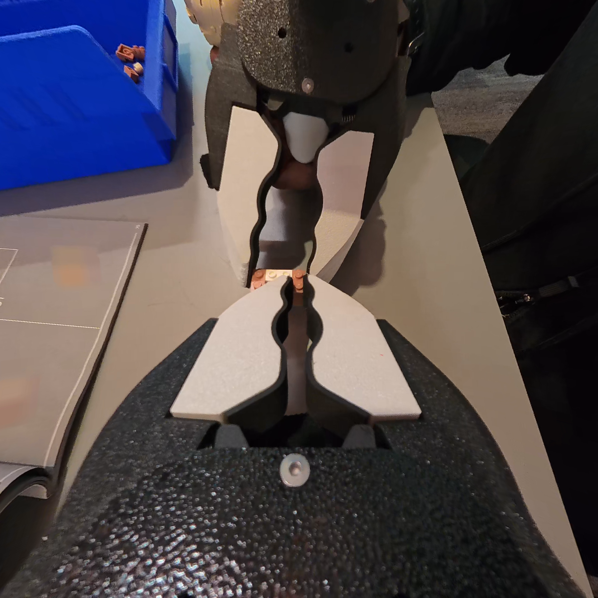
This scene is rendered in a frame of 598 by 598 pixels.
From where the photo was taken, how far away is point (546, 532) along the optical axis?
5.37 inches

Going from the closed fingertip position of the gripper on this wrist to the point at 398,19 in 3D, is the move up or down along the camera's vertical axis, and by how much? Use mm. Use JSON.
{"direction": "up", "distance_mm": 111}

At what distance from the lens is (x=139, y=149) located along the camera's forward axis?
21.8 cm

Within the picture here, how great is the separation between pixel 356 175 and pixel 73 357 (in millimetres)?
221

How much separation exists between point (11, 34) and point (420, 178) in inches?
17.97

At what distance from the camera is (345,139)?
12.4 centimetres

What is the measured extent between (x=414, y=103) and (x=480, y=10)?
2.70 inches

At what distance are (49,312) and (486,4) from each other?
41.5 cm

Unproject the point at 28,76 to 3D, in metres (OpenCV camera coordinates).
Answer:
(-0.167, -0.137, 0.155)

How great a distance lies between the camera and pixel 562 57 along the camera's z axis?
187 millimetres

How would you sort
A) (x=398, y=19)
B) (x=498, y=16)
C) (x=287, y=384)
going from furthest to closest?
(x=498, y=16)
(x=398, y=19)
(x=287, y=384)

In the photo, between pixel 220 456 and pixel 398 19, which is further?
pixel 398 19

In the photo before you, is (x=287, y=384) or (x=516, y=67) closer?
(x=287, y=384)

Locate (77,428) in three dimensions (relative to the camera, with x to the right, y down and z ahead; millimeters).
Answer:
(-146, 85, 165)

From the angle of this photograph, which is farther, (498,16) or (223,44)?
(498,16)

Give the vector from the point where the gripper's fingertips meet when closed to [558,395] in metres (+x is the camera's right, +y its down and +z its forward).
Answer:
(0.173, 0.075, 0.024)

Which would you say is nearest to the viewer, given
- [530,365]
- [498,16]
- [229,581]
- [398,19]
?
[229,581]

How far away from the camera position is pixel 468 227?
20.3 centimetres

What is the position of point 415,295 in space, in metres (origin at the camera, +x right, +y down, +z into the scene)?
(0.086, -0.003, 0.186)

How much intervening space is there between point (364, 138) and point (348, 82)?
0.024 m

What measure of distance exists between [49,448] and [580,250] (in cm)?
35.0

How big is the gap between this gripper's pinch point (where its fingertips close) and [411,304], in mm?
94

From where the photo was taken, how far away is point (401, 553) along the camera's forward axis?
3.9cm

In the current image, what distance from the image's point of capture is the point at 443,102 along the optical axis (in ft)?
4.596

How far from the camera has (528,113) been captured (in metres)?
0.209

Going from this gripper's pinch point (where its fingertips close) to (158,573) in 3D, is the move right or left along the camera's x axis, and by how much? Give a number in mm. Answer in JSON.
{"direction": "left", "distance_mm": 20}

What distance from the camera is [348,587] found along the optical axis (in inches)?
1.43
